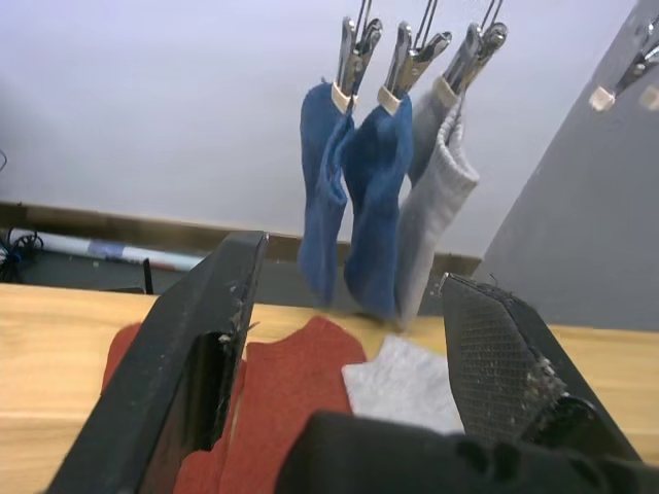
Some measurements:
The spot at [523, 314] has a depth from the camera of 77mm.
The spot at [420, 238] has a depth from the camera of 289mm.
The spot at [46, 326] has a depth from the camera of 314mm.
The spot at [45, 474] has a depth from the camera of 266mm.
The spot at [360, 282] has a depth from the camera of 328mm.
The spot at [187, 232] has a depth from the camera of 1134mm.
